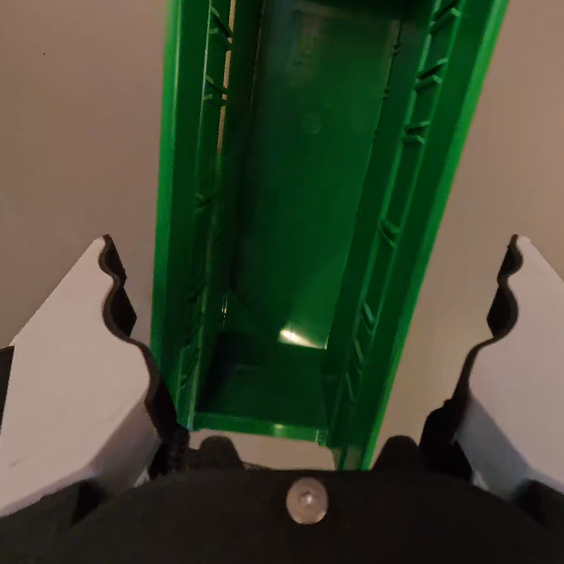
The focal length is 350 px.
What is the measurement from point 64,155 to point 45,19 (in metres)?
0.082

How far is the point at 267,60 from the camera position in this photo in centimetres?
19.1

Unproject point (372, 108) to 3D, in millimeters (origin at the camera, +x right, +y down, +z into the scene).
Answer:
(55, -102, 195)

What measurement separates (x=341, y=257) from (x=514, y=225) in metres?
0.138

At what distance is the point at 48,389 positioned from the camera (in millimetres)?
75

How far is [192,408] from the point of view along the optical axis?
8.14 inches

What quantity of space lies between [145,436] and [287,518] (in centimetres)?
3.3

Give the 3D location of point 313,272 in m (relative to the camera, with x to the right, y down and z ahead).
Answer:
(0.024, -0.007, 0.237)

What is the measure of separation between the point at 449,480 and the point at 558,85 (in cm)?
27.6

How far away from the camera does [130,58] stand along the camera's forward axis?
22.7cm

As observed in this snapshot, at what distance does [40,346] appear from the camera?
0.273 feet

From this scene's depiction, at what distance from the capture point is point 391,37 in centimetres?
18.1

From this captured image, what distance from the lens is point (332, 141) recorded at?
0.204 m

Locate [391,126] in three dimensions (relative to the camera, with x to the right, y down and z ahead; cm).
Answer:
(5.8, -8.1, 17.3)

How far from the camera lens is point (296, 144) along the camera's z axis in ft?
0.679

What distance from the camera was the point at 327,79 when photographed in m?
0.192
